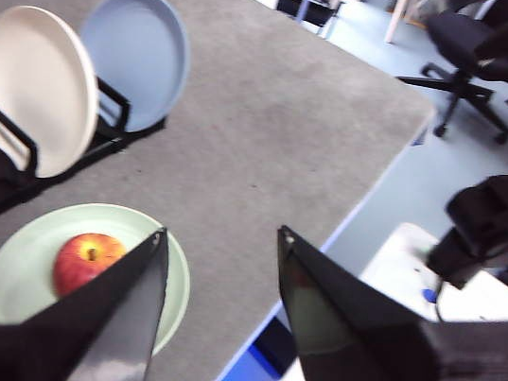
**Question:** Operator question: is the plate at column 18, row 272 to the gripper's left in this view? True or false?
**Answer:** true

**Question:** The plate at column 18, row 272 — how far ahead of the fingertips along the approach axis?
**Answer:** 0.266 metres

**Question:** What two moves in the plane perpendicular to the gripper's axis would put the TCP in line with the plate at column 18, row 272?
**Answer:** 0.215 metres left and 0.203 metres down

